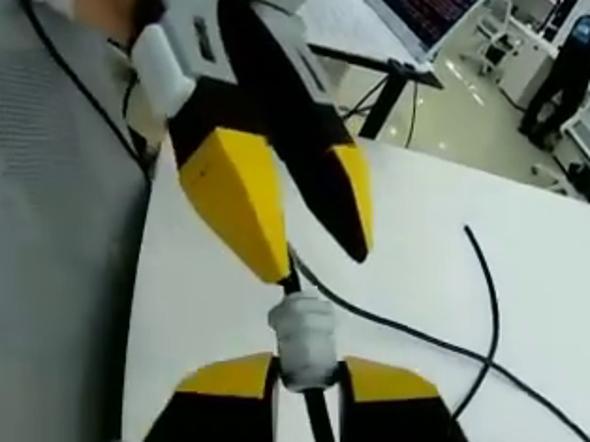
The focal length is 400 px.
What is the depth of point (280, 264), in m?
0.12
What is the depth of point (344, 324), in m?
0.36
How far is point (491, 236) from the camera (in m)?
0.56
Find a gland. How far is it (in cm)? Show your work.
Position in the image: (303, 333)
Edge pixels: (276, 348), (335, 333)
Size in the image = √((335 - 276)² + (348 - 333)²) = 61 px
Real size ≈ 1.9 cm
Depth = focal length · real size / size in the image = 400 · 1.9 / 61 = 12.5 cm
